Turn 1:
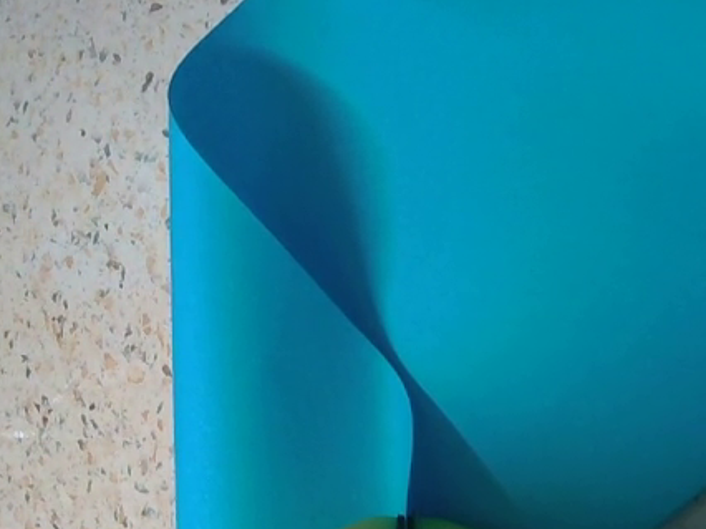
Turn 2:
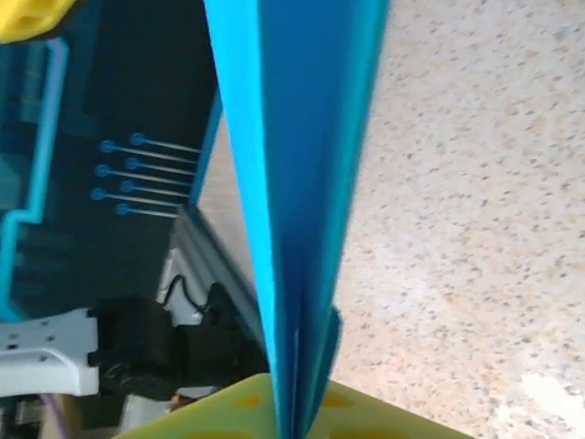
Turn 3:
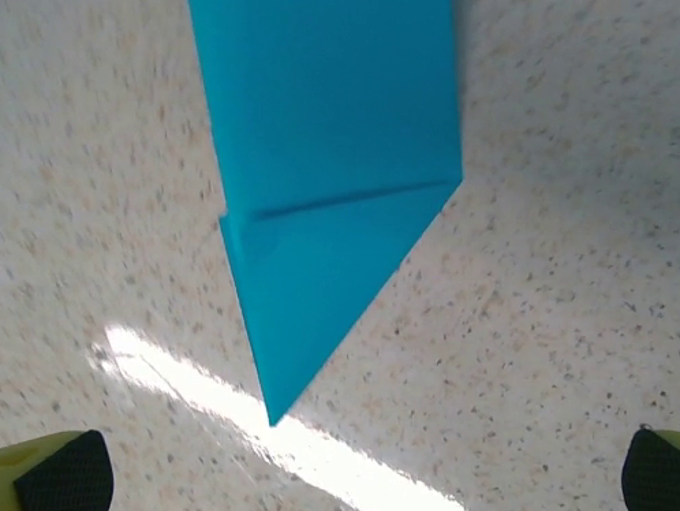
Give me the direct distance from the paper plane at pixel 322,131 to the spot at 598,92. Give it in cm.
~11.4 cm
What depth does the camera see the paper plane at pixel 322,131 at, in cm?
~20.8 cm
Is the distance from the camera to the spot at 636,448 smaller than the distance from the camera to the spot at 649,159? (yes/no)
yes
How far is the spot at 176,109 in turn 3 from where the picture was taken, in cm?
~24.6 cm
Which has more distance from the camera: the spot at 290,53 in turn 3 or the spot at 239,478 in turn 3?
the spot at 239,478 in turn 3
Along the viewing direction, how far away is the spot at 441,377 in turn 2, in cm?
~29.4 cm
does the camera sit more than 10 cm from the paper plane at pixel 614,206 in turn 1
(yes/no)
no
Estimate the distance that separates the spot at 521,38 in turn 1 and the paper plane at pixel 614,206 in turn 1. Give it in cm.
~2.6 cm
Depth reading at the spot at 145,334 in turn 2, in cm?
~44.5 cm
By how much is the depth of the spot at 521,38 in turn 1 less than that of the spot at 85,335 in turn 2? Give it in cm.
34.4 cm
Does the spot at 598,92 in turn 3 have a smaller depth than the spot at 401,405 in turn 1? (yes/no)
no
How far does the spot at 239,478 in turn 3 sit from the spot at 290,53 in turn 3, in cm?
~18.4 cm
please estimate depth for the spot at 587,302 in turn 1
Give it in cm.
~8.0 cm
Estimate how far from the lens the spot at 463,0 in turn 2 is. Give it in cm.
~31.5 cm
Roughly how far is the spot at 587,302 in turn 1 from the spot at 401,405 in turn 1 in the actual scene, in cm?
~3.1 cm
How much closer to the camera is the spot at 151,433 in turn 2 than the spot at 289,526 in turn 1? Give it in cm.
3.4 cm
